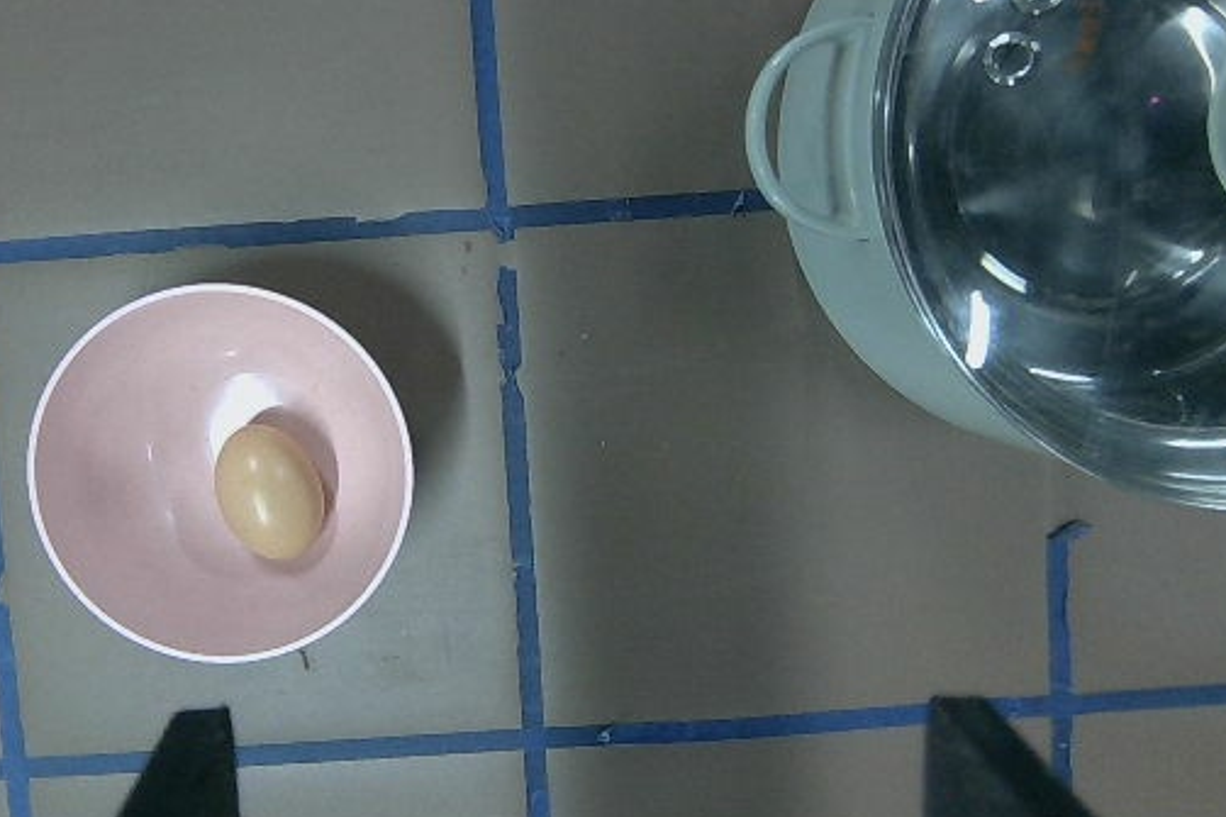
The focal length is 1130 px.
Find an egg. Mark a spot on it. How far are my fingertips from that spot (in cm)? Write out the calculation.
Where the fingertips would meet: at (571, 733), depth ≈ 16.0 cm
Egg: at (264, 476), depth ≈ 47.0 cm
Ahead = object depth - fingertip depth = 47.0 - 16.0 = 31.0 cm
Right of the fingertips ≈ -10.5 cm
Down from the fingertips ≈ 0.6 cm
Total distance = sqrt(ahead^2 + right^2 + down^2) = sqrt(31.0^2 + (-10.5)^2 + 0.6^2) = 32.7 cm
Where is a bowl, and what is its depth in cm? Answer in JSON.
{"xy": [193, 362], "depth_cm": 49.2}
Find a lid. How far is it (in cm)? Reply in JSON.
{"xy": [1071, 69], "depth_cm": 43.0}
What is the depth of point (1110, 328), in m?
0.44
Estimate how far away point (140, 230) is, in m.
0.50
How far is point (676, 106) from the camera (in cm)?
48.6
